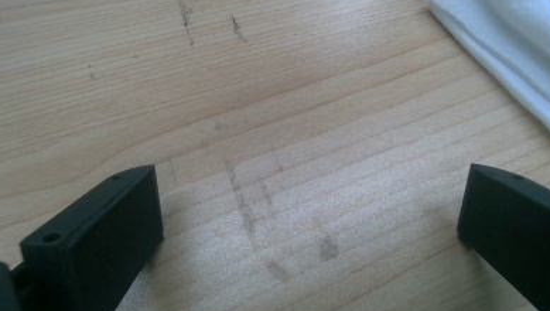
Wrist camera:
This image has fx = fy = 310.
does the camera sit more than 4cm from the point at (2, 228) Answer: Yes.
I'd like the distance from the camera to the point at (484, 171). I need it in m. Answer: Approximately 0.078m.
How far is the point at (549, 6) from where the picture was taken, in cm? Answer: Approximately 11.7cm.
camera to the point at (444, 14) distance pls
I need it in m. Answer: Approximately 0.139m.
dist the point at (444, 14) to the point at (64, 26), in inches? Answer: Approximately 6.9in.
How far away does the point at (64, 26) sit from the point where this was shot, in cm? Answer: Approximately 14.1cm.
